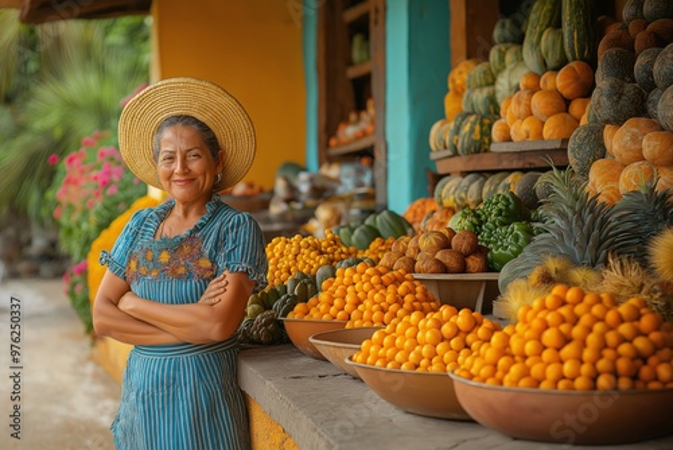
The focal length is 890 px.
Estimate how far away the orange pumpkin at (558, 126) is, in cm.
431.6
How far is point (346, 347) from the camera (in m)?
2.81
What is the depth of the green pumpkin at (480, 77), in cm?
512.5
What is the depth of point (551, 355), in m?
1.95
